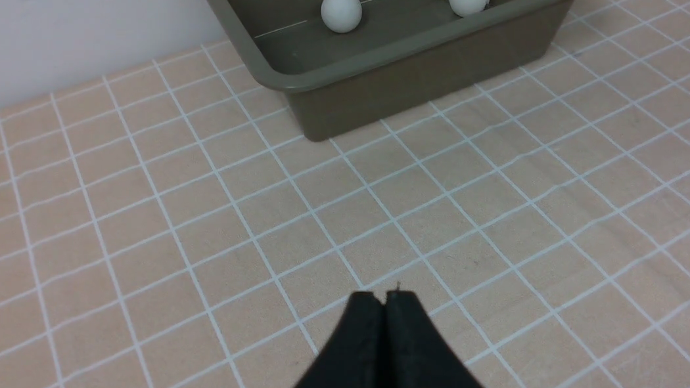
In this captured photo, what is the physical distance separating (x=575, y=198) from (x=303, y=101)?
21.1 centimetres

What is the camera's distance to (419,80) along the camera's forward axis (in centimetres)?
47.3

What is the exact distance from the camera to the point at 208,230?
434 millimetres

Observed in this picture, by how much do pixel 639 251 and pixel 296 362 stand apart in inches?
9.44

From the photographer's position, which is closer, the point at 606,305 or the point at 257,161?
the point at 606,305

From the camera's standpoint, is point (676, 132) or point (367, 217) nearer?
point (367, 217)

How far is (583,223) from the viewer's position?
0.414 m

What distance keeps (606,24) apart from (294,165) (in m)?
0.341

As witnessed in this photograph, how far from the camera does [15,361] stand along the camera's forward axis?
14.84 inches

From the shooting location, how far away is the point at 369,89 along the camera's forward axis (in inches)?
17.79

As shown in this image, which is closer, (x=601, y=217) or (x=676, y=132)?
(x=601, y=217)

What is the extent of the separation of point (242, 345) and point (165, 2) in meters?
0.339

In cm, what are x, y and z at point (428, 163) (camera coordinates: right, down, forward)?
(6.5, -2.4, 46.1)

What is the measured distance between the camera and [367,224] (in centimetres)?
42.7

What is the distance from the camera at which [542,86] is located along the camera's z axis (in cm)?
51.3

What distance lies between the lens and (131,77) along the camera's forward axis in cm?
55.7

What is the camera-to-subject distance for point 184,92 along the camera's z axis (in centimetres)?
53.8

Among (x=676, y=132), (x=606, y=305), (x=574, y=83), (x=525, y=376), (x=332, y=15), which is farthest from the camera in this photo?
(x=332, y=15)

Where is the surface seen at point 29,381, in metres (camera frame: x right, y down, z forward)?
(-0.189, 0.112, 0.368)

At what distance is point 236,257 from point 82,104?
0.233 m

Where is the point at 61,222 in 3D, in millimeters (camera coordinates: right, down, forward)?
(-208, 21, 448)

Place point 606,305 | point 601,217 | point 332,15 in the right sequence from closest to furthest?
point 606,305 < point 601,217 < point 332,15

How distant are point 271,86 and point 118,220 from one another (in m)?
0.155
